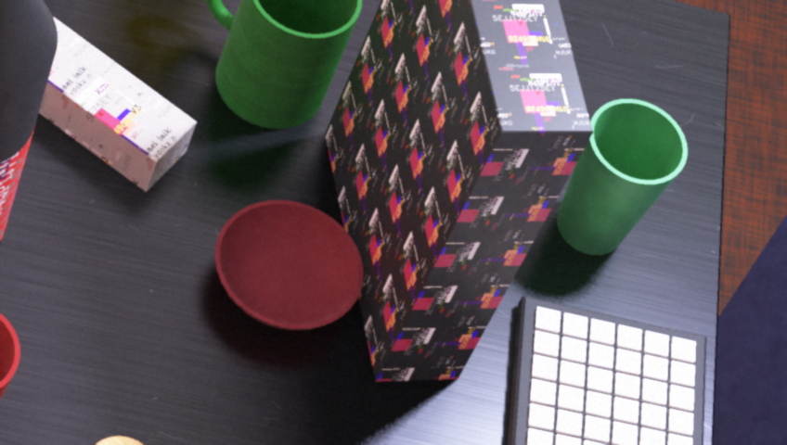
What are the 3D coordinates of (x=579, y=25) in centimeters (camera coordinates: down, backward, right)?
(-14.2, -220.2, 13.4)

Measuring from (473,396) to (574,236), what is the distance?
0.149 m

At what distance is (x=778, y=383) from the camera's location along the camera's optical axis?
2374 millimetres

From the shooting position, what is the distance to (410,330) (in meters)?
1.938

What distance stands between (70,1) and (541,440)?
44.7 centimetres

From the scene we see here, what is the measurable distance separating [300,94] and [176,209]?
115 mm

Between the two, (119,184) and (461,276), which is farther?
(119,184)

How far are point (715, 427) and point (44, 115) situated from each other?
734 mm

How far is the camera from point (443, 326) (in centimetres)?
194.2

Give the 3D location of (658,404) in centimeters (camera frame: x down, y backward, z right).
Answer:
(12.0, -201.9, 17.5)

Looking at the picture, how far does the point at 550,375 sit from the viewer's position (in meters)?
2.006

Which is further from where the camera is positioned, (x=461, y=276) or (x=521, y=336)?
(x=521, y=336)

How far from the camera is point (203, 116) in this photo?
207.0 centimetres

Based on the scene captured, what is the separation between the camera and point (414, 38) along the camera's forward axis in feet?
6.251

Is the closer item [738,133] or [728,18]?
[728,18]

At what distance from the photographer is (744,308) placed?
251.4 cm

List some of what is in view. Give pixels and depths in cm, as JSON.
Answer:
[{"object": "cup", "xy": [620, 174], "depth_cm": 200.2}, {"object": "box", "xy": [451, 167], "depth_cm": 184.2}]

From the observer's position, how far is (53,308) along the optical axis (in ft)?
6.413
